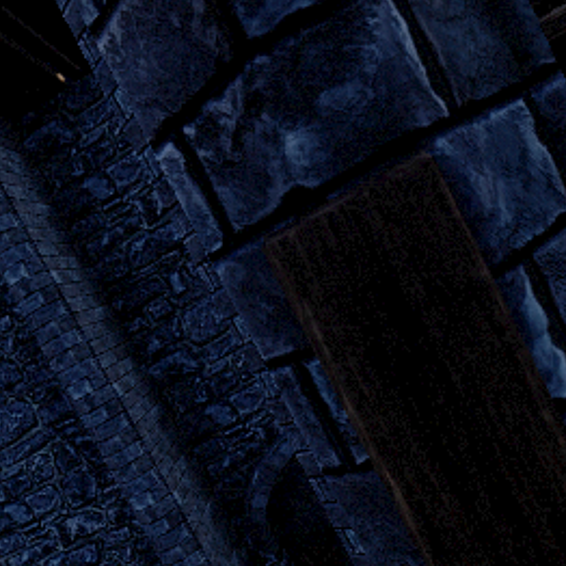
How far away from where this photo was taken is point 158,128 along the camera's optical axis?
1033mm

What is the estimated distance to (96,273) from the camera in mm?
9479

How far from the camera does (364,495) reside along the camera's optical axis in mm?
1025

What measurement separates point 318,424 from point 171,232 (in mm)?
8573

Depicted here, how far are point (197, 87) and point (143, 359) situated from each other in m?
8.85

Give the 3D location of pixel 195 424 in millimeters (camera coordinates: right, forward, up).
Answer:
(-1248, 9499, -2009)

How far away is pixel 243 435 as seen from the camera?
9484 millimetres

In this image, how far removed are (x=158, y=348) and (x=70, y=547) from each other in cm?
335

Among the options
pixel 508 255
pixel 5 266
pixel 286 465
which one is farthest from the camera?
pixel 286 465

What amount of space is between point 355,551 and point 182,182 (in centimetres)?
376

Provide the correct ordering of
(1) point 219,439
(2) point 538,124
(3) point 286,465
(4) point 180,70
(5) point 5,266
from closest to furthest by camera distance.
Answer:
(4) point 180,70 < (2) point 538,124 < (5) point 5,266 < (1) point 219,439 < (3) point 286,465

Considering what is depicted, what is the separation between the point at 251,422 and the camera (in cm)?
947

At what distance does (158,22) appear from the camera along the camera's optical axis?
3.14 feet

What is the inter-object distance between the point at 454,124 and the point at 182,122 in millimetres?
361

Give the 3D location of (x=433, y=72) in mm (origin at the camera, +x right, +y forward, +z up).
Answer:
(177, 912, 250)

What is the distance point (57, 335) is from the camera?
7.66 m

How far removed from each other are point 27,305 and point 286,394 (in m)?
7.23

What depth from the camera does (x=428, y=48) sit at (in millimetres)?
921

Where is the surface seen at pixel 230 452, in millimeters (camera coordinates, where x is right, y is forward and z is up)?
(-760, 9498, -2406)

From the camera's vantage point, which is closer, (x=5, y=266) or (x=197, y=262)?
(x=197, y=262)

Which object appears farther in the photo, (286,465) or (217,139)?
(286,465)

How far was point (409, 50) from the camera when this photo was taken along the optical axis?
2.94 feet

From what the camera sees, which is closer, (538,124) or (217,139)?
(217,139)
